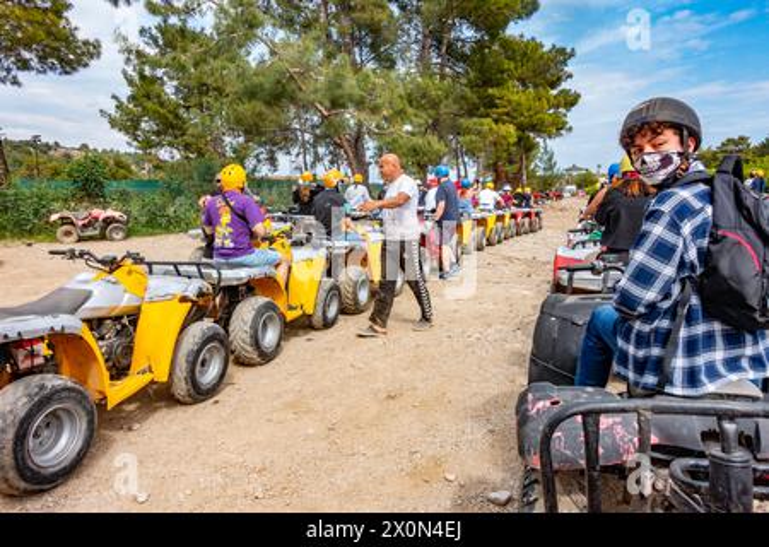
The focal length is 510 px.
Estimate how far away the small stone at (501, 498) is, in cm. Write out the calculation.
Edge pixels: (485, 497), (513, 497)
Actual size ≈ 14.3 cm
Size in pixels = 513 - 485 = 28 px
Distance from the camera = focal length * actual size / size in pixels = 510 * 14.3 / 28 = 260.5 cm
